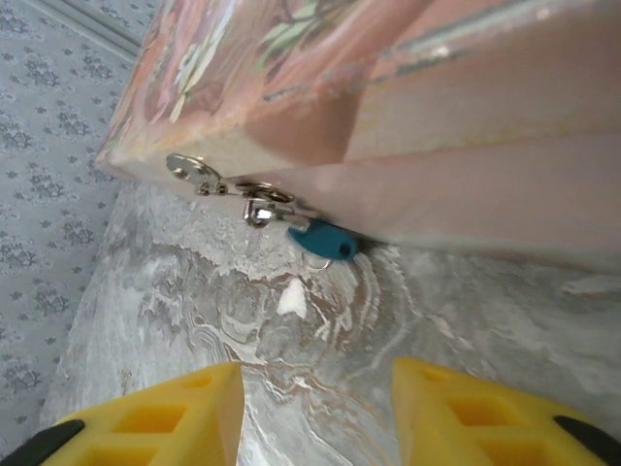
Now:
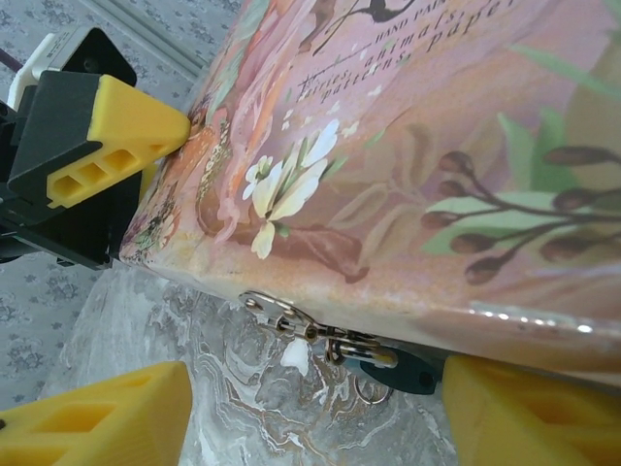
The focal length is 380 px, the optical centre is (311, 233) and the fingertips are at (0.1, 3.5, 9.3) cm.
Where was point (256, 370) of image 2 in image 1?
[253, 326]
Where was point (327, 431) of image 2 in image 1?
[334, 365]
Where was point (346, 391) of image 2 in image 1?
[349, 320]
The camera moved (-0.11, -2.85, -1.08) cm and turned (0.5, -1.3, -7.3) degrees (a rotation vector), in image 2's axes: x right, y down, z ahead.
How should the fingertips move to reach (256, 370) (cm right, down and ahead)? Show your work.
Match in image 1: (253, 326)
Lens distortion: small
With the camera's turn undone = (253, 326) rotated by (-0.5, 1.3, 7.3) degrees = (250, 322)
Disparity in y = 322 - 370 = -48 px
Pixels from centre = 322 - 233 = 89 px
Depth = (focal length * move down - pixels from centre * move ahead) / disparity = (380 * (-2.85) - 89 * (-1.08)) / (-48) = (-1083 - (-96.12)) / (-48) = -986.88 / (-48) = 20.6 cm
Right of the camera = (x - centre x) * depth / focal length = (256 - 311) * 20.6 / 380 = -3.0 cm
Down from the camera = (y - centre y) * depth / focal length = (370 - 233) * 20.6 / 380 = 7.4 cm
From the fingertips = (right, down, depth) - fingertips = (-3.0, 7.4, 20.6) - (0.1, 3.5, 9.3) = (-3.1, 3.9, 11.3) cm
Between the fingers? no
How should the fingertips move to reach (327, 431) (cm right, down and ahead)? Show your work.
Match in image 1: (334, 365)
Lens distortion: small
With the camera's turn undone = (334, 365) rotated by (-0.5, 1.3, 7.3) degrees = (325, 371)
Disparity in y = 371 - 431 = -60 px
Pixels from centre = 371 - 233 = 138 px
Depth = (focal length * move down - pixels from centre * move ahead) / disparity = (380 * (-2.85) - 138 * (-1.08)) / (-60) = (-1083 - (-149.04)) / (-60) = -933.96 / (-60) = 15.6 cm
Right of the camera = (x - centre x) * depth / focal length = (327 - 311) * 15.6 / 380 = 0.7 cm
Down from the camera = (y - centre y) * depth / focal length = (431 - 233) * 15.6 / 380 = 8.1 cm
From the fingertips = (right, down, depth) - fingertips = (0.7, 8.1, 15.6) - (0.1, 3.5, 9.3) = (0.6, 4.6, 6.3) cm
Between the fingers? no
